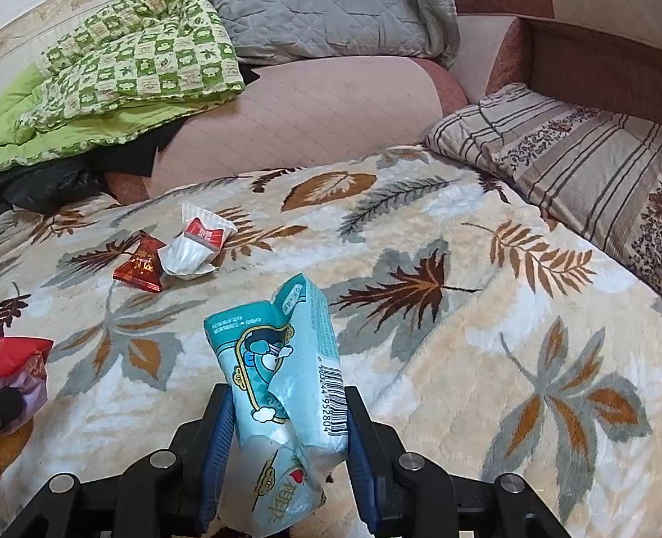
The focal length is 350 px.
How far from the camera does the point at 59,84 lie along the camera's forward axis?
497 millimetres

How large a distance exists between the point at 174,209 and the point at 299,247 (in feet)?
0.781

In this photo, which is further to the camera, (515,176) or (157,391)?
(515,176)

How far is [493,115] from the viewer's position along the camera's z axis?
57.2 centimetres

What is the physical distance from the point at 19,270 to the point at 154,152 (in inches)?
12.68

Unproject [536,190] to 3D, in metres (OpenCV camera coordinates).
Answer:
(0.305, -0.122, 0.436)

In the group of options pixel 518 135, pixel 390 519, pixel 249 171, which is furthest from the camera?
pixel 249 171

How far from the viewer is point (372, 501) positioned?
6.5 cm

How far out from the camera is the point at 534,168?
45.6 centimetres

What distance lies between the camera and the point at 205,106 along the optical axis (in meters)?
0.552

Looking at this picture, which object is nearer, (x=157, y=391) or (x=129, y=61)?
(x=157, y=391)

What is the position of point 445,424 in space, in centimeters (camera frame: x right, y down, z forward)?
(7.3, 9.2, 18.8)

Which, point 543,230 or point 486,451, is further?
point 543,230

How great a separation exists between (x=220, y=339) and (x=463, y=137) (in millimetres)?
586

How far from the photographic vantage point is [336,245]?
36.8cm

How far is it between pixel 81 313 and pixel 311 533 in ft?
0.993

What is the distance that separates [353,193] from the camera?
0.484 metres

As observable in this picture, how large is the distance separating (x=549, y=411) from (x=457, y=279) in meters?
0.154

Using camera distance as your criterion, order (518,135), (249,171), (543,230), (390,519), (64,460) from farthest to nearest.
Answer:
(249,171), (518,135), (543,230), (64,460), (390,519)

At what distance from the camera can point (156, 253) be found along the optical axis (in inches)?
12.50

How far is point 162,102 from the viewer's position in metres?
0.516

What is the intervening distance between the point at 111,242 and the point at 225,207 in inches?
6.74

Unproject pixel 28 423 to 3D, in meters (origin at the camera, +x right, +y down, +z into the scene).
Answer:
(-0.233, 0.115, 0.171)
